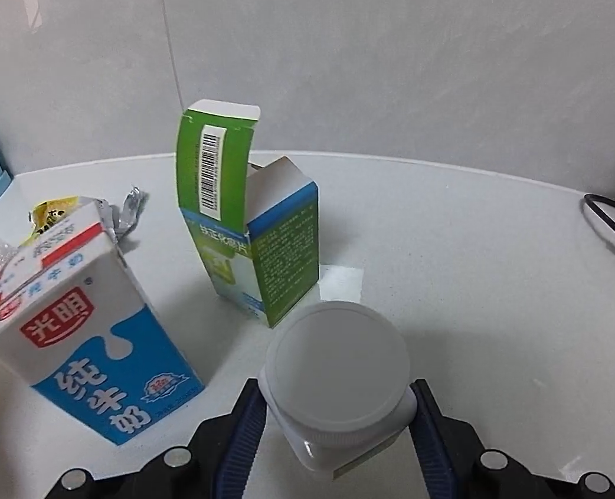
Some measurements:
**Question:** For this image, determine the depth of the blue-and-white milk carton. Give it in meters. No need to be exact. Digits only.
**Answer:** 0.12

**Question:** As seen in the photo, which lies farther from the camera: the spot at (102, 306) or the opened green-and-blue box?
**Answer:** opened green-and-blue box

**Question:** The spot at (536, 33) is how far from the spot at (146, 317) (meters)? No need to be exact. Digits only.
**Answer:** 0.32

